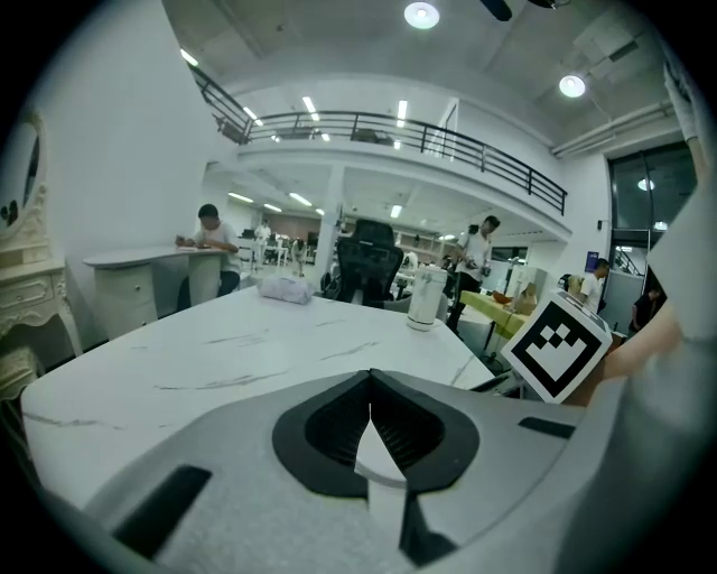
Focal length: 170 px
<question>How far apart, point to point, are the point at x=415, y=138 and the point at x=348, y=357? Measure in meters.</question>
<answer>4.01</answer>
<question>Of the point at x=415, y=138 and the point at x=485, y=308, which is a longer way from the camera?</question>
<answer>point at x=415, y=138</answer>
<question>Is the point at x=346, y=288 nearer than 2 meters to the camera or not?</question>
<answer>yep</answer>
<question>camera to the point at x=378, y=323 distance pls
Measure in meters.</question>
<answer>0.48</answer>
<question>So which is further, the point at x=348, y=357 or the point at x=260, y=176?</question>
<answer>point at x=260, y=176</answer>
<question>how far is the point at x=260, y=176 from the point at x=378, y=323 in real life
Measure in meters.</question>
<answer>5.14</answer>
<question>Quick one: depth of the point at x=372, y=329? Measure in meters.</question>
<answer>0.44</answer>
